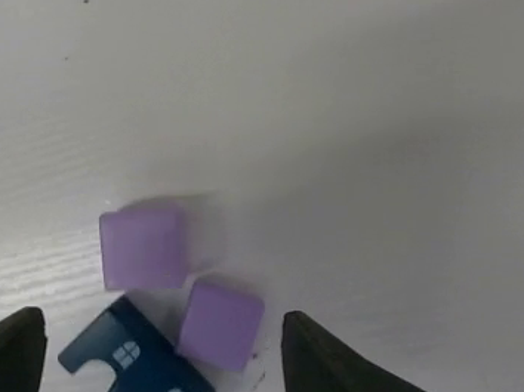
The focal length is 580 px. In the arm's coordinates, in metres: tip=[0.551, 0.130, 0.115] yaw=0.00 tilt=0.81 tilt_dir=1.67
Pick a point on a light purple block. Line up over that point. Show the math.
Light purple block: pixel (142, 237)
Spot straight below the gripper: (191, 282)
Gap right in the image ≈ -0.017 m
Gap up in the image ≈ 0.018 m
Image right, in the arm's axes = (cos(yaw), sin(yaw)) = (cos(0.00), sin(0.00)) = (1.000, 0.000)
Image up, in the arm's axes = (-sin(yaw), cos(yaw)) = (0.000, 1.000)
Move = gap right × image right + gap up × image up = -0.017 × (1.000, 0.000) + 0.018 × (0.000, 1.000) = (-0.017, 0.018) m
Goal = tip + move = (0.551, 0.130) + (-0.017, 0.018) = (0.534, 0.148) m
Distance to move = √((-0.017)² + 0.018²) = 0.025 m
Lined up before moving (within 0.02 m)? 0.025 ≥ 0.02, so no
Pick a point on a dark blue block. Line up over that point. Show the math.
Dark blue block: pixel (156, 379)
Spot straight below the gripper: (191, 282)
Gap right in the image ≈ -0.012 m
Gap up in the image ≈ -0.035 m
Image right, in the arm's axes = (cos(yaw), sin(yaw)) = (cos(0.00), sin(0.00)) = (1.000, 0.000)
Image up, in the arm's axes = (-sin(yaw), cos(yaw)) = (0.000, 1.000)
Move = gap right × image right + gap up × image up = -0.012 × (1.000, 0.000) + (-0.035) × (0.000, 1.000) = (-0.012, -0.035) m
Goal = tip + move = (0.551, 0.130) + (-0.012, -0.035) = (0.539, 0.095) m
Distance to move = √((-0.012)² + (-0.035)²) = 0.037 m
Lined up before moving (within 0.02 m)? 0.037 ≥ 0.02, so no
